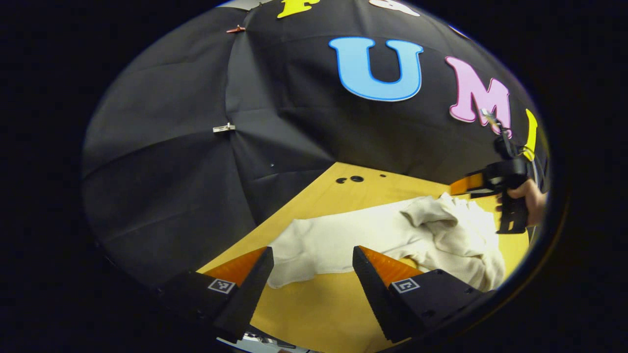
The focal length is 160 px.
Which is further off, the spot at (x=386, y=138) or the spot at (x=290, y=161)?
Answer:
the spot at (x=290, y=161)
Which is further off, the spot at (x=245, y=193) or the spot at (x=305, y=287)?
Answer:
the spot at (x=245, y=193)
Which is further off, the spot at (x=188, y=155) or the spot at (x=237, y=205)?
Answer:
the spot at (x=237, y=205)
